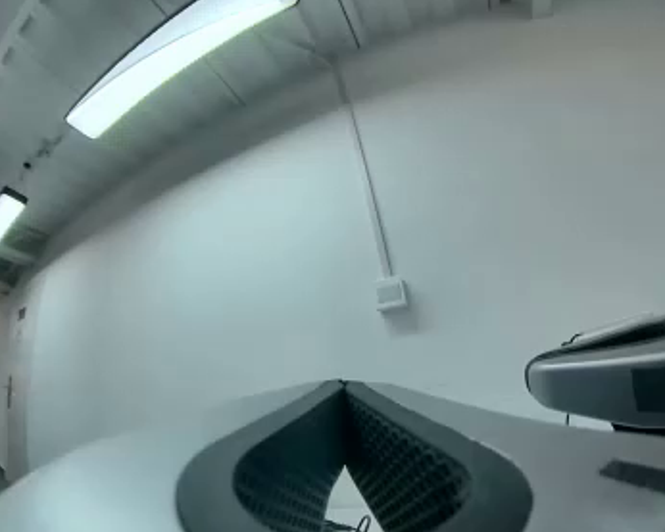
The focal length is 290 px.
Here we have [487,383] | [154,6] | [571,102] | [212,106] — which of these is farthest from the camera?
[212,106]

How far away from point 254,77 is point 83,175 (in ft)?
4.63

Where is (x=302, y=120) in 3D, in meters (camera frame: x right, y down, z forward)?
(-0.139, -0.653, 1.200)

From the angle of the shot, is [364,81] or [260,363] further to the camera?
[364,81]

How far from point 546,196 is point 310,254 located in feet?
2.52

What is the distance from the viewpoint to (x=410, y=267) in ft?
2.70

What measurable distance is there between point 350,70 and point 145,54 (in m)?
0.88

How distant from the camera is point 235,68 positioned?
1.22 m

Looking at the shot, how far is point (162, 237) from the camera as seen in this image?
52.45 inches

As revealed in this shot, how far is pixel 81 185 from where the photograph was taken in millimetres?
1680

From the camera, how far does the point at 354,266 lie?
0.90m

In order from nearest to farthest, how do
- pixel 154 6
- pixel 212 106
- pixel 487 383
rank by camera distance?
1. pixel 487 383
2. pixel 154 6
3. pixel 212 106

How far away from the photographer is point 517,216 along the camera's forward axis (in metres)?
0.74

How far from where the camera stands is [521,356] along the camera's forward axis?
0.64 meters

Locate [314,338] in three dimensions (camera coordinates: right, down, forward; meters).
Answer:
(-0.056, 0.224, 0.877)

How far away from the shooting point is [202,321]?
42.30 inches

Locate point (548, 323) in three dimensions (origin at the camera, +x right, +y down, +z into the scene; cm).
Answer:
(55.1, 15.8, 63.2)

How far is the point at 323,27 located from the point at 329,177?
30.20 inches

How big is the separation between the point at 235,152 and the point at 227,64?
452 millimetres

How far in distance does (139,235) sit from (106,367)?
2.341ft

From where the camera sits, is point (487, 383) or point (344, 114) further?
point (344, 114)

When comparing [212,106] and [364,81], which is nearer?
[364,81]

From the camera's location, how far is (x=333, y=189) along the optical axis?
1014 mm
